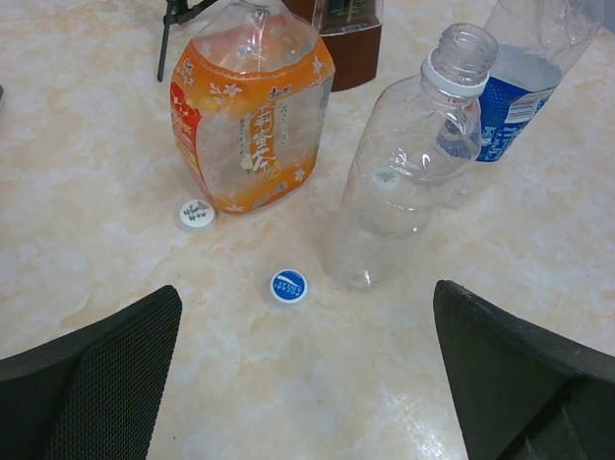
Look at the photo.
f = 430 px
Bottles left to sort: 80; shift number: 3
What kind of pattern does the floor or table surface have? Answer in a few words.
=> Marble-like mottling
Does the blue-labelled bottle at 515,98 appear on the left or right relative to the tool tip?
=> Right.
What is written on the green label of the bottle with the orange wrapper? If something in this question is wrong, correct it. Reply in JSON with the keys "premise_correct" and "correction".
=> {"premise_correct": false, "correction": "The label on that bottle is orange, not green."}
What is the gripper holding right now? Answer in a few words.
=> Nothing, it's empty.
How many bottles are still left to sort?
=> There are 80 bottles left to sort.
